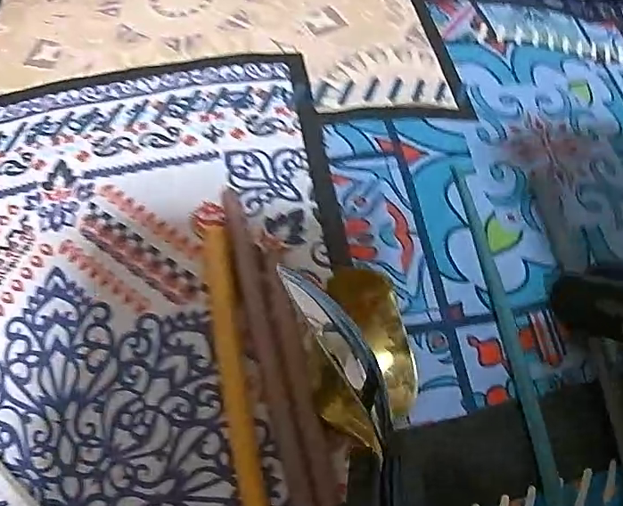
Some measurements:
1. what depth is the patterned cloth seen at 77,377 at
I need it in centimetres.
It's 15.3 cm away.
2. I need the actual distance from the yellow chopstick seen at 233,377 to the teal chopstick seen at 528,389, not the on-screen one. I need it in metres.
~0.094 m
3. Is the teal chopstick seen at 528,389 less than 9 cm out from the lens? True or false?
False.
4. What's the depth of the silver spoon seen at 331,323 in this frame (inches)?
5.2 in, roughly.
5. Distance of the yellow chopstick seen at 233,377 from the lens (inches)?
Somewhere near 6.1 in.
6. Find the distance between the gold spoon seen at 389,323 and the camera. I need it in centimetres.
I'd estimate 14.6 cm.
